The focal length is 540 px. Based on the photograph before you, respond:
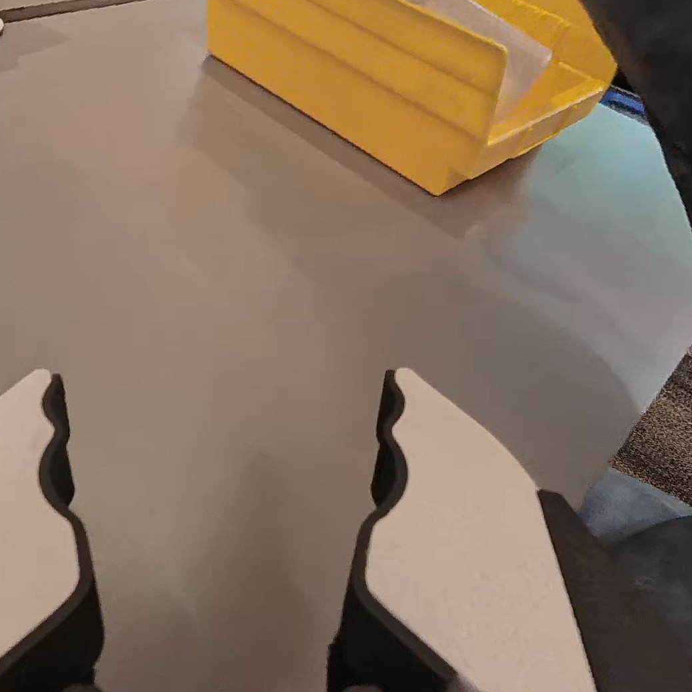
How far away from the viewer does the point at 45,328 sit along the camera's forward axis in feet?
0.823

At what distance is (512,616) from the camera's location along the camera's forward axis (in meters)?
0.070

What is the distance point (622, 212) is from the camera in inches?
19.78

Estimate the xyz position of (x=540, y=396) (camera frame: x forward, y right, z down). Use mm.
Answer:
(323, 102, 31)

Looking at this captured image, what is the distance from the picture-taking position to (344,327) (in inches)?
12.50

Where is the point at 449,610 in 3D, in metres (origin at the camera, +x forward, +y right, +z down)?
(0.070, 0.013, 0.034)

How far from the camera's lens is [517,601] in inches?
2.87

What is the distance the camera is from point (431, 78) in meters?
0.399

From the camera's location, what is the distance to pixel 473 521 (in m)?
0.085

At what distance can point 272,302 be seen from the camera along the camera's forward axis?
31.4cm

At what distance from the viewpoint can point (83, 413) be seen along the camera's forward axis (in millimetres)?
225
